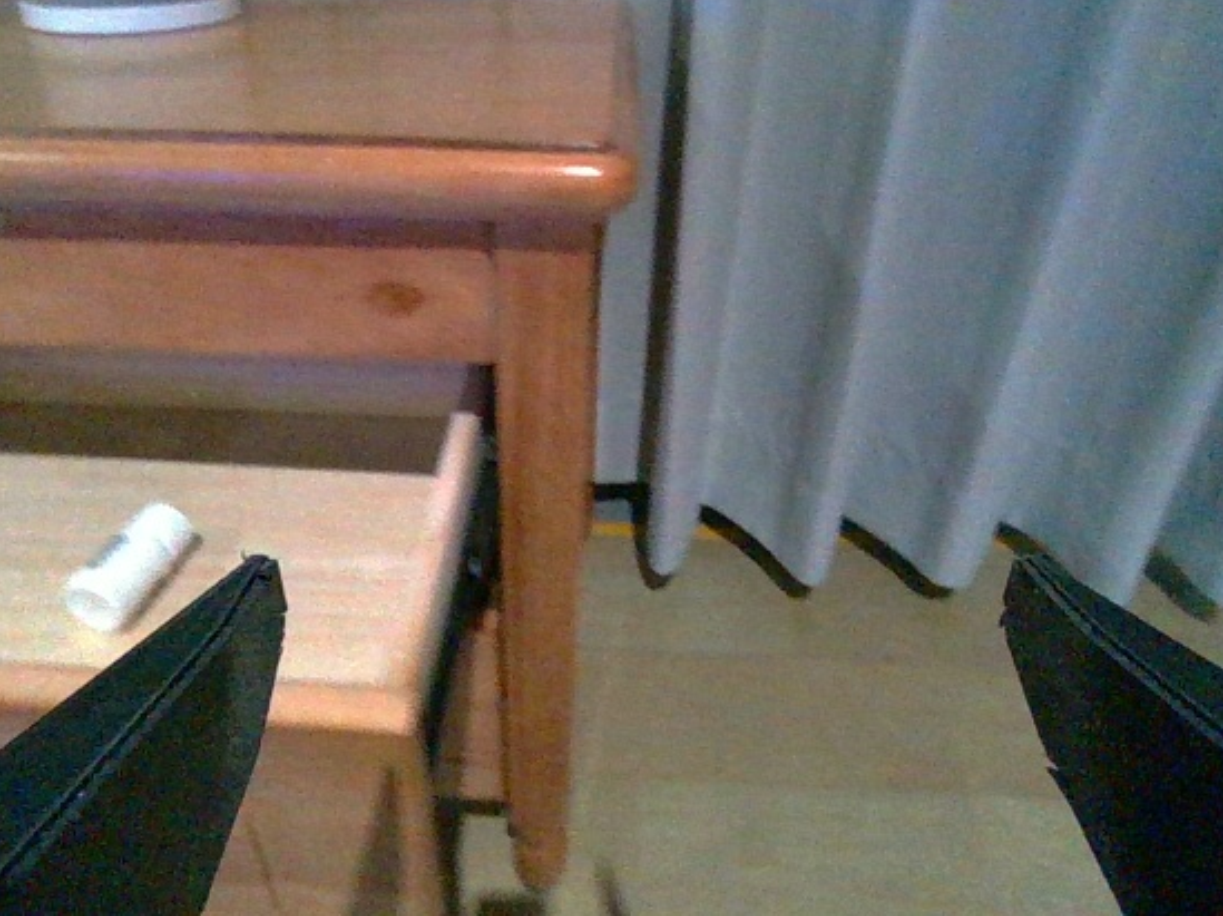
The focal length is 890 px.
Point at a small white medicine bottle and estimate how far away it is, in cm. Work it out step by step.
Pixel: (132, 564)
Edge pixels: (108, 545), (157, 594)
Size in the image = sqrt((157 - 108)^2 + (594 - 545)^2) = 69 px
True size ≈ 3.0 cm
Depth = focal length * true size / size in the image = 890 * 3.0 / 69 = 38.7 cm
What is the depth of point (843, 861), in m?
0.629
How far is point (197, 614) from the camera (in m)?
0.089
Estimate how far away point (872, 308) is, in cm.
70.9
